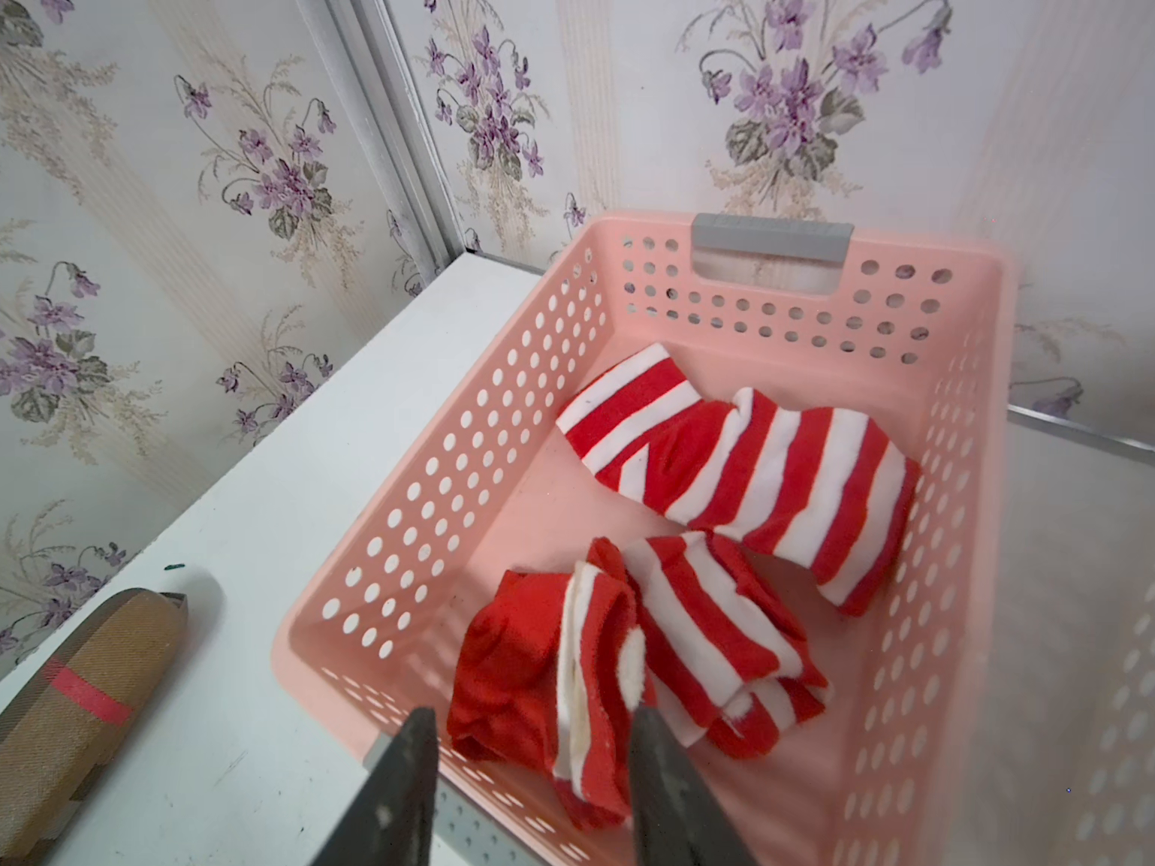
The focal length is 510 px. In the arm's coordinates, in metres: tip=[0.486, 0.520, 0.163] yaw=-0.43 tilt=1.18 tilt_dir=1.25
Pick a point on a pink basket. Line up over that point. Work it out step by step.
Pink basket: pixel (500, 438)
Where the gripper would land: (594, 805)
Offset right in the image: about -0.044 m
Offset up in the image: about 0.169 m
Image right, in the arm's axes = (cos(yaw), sin(yaw)) = (cos(-0.43), sin(-0.43)) = (0.909, -0.417)
Image up, in the arm's axes = (-sin(yaw), cos(yaw)) = (0.417, 0.909)
Move = offset right * image right + offset up * image up = -0.044 * (0.909, -0.417) + 0.169 * (0.417, 0.909) = (0.030, 0.172) m
Goal = tip + move = (0.486, 0.520) + (0.030, 0.172) = (0.516, 0.692) m
Length of the move = sqrt(0.030^2 + 0.172^2) = 0.175 m
Lined up before moving (within 0.02 m)? 0.175 >= 0.02, so no
